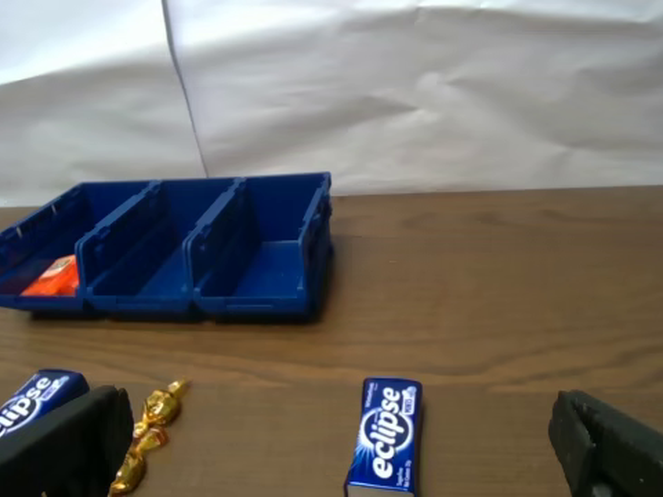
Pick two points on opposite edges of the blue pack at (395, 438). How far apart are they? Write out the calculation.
True size: about 3.5 cm
Opposite edges: (358, 436), (419, 440)
Size in pixels = sqrt((419 - 358)^2 + (440 - 436)^2) = 61 px
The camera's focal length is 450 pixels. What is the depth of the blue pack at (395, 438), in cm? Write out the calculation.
Distance = focal length * true size / size in pixels = 450 * 3.5 / 61 = 25.8 cm
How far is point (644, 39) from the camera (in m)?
0.490
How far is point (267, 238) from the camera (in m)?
0.515
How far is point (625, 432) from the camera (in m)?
0.074
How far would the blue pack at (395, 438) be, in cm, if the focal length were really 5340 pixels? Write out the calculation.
Distance = focal length * true size / size in pixels = 5340 * 3.5 / 61 = 306.4 cm
